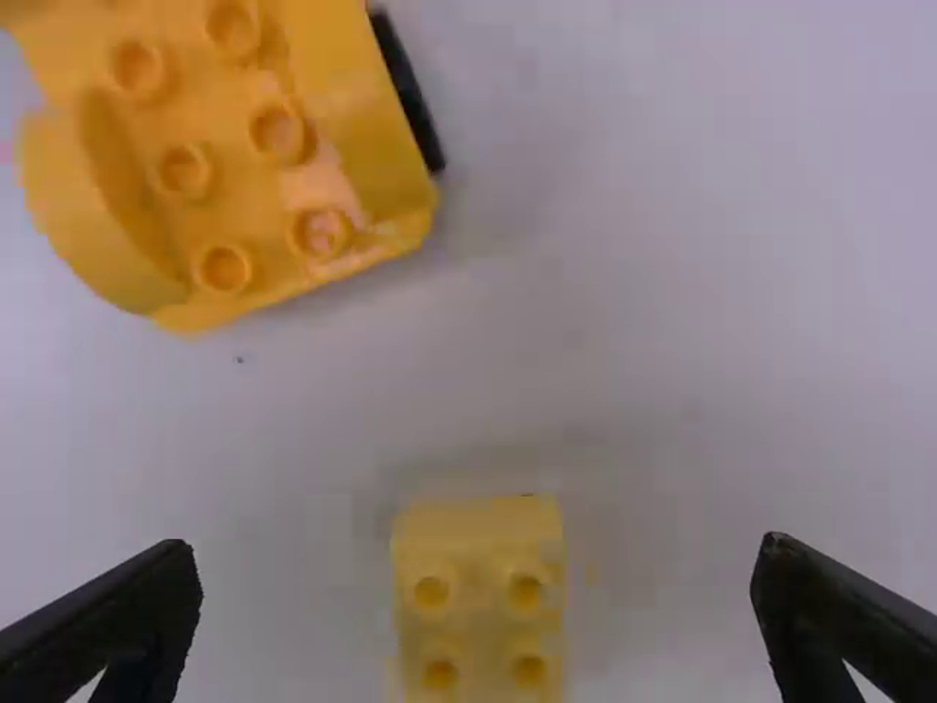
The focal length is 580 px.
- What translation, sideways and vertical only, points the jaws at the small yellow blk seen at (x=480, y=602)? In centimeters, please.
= right by 0.1; down by 0.9
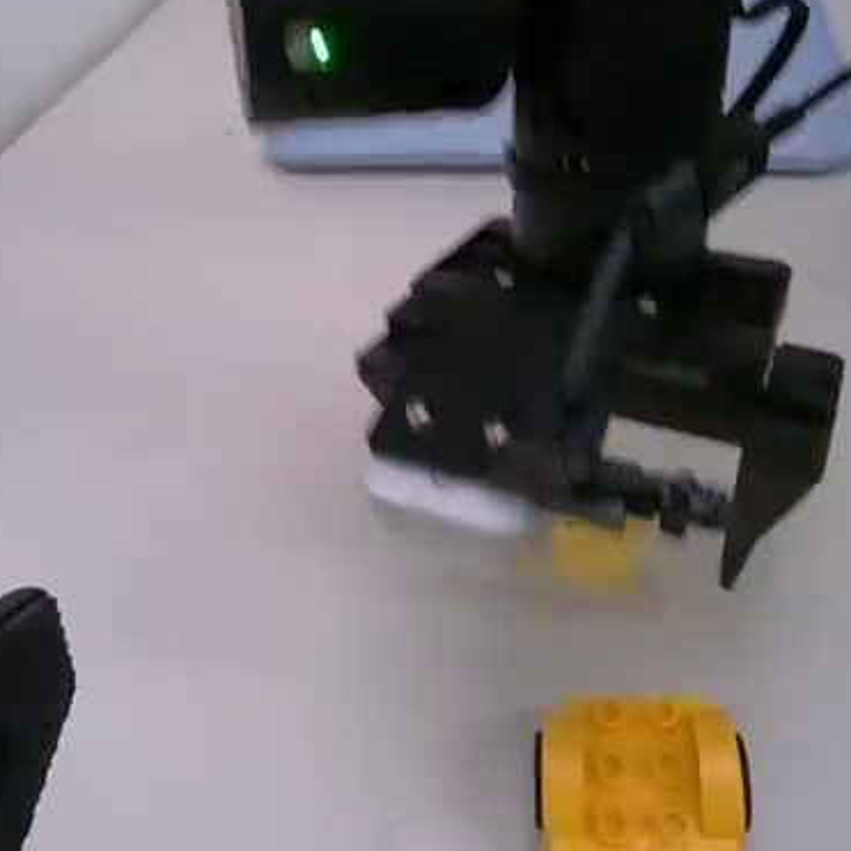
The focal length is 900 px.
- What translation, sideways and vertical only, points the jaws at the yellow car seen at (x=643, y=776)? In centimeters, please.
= right by 4.0; down by 15.8
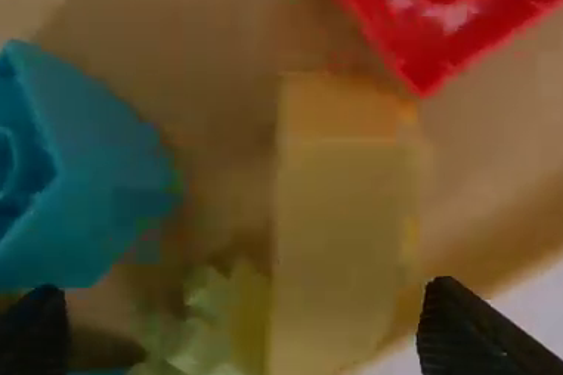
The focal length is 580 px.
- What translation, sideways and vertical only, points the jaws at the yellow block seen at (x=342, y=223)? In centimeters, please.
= right by 1.5; up by 1.7
